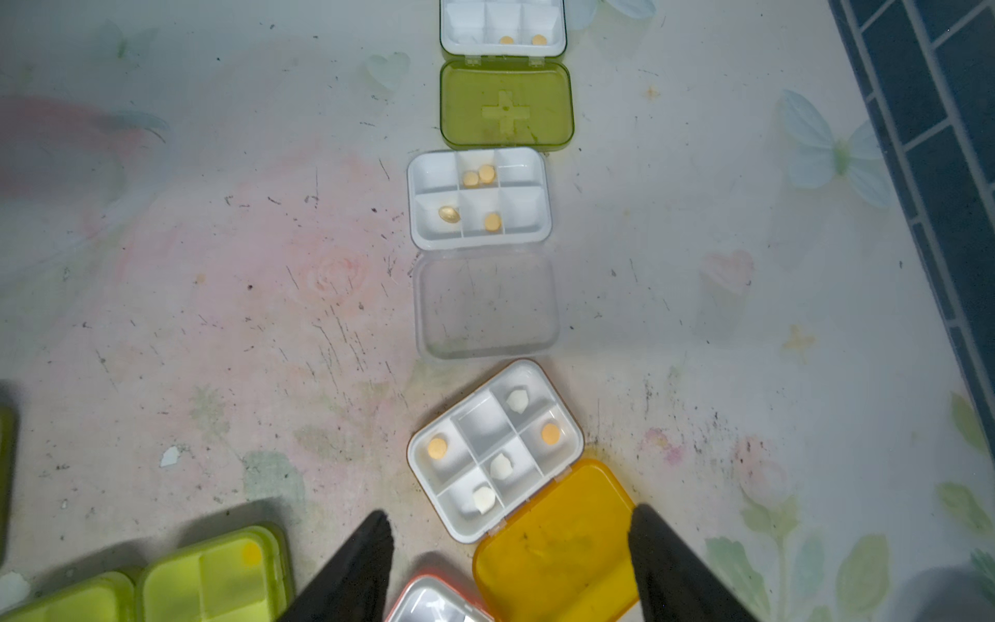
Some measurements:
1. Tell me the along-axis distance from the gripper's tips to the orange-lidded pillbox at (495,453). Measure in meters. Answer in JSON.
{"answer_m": 0.094}
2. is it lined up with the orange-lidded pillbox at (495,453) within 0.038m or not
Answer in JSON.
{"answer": false}
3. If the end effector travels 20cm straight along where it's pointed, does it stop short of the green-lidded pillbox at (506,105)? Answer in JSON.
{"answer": true}
